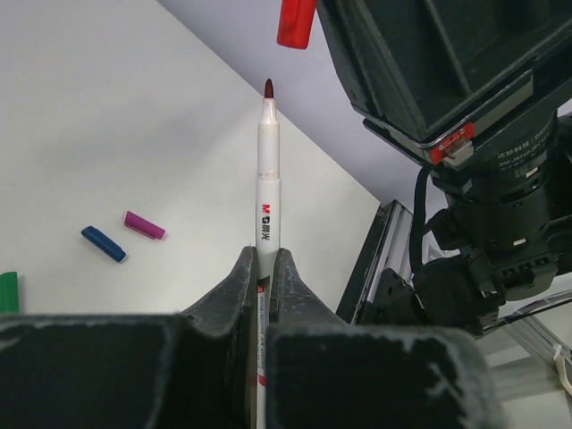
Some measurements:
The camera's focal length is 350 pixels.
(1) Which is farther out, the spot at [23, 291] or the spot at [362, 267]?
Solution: That's the spot at [362, 267].
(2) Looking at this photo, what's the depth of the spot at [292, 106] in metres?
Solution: Looks like 0.664m.
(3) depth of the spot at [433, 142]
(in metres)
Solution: I'd say 0.129m.
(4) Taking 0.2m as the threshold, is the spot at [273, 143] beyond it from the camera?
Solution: No
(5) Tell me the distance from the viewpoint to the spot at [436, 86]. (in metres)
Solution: I'd estimate 0.129m.
